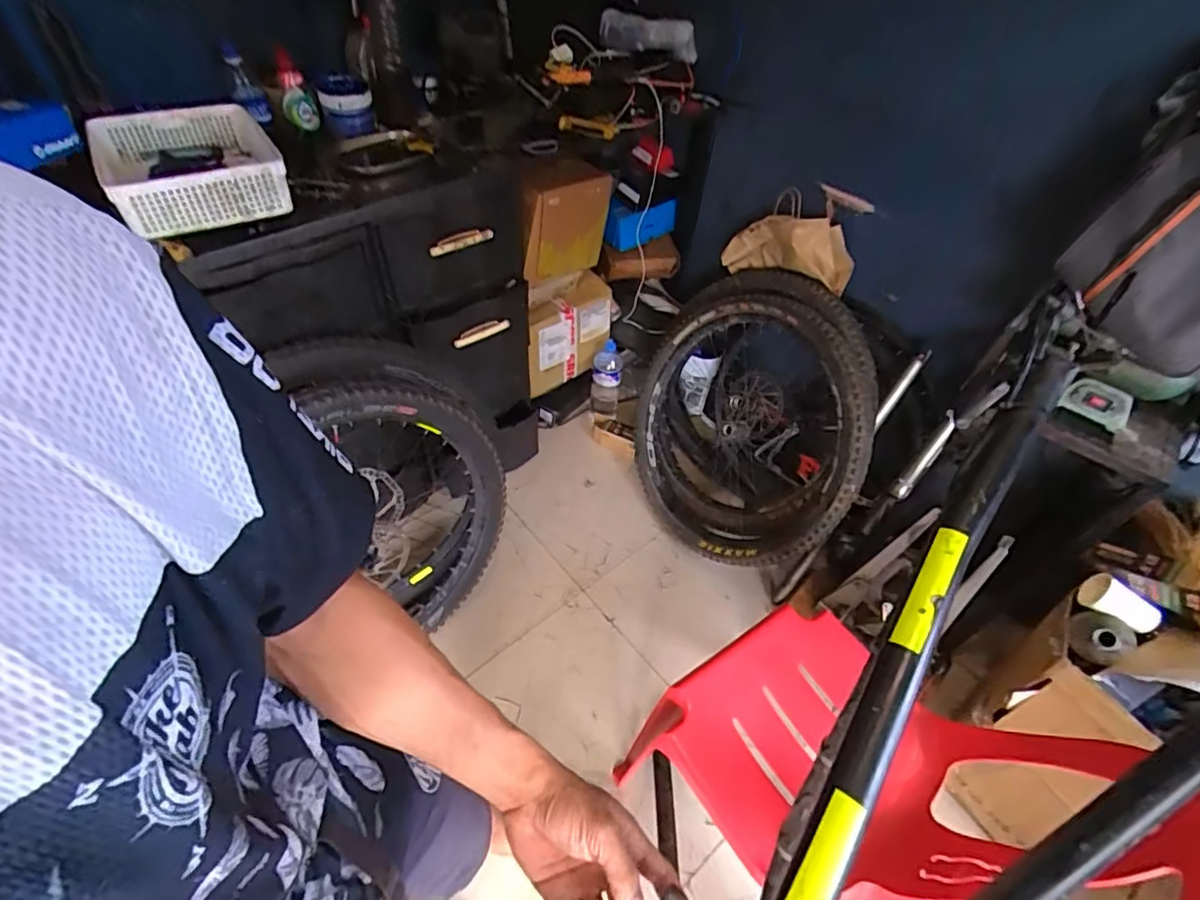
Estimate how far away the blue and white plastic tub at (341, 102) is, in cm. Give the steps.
Edges: (345, 73), (345, 139)
Physical span ≈ 12.9 cm
Apparent span = 139 − 73 = 66 px
Focal length ≈ 590 px
Depth = focal length × physical span ÷ apparent span = 590 × 12.9 ÷ 66 = 115.3 cm
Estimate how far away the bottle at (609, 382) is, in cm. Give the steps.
Edges: (611, 338), (601, 414)
Physical span ≈ 23.6 cm
Apparent span = √((611 − 601)² + (414 − 338)²) = 77 px
Depth = focal length × physical span ÷ apparent span = 590 × 23.6 ÷ 77 = 180.8 cm
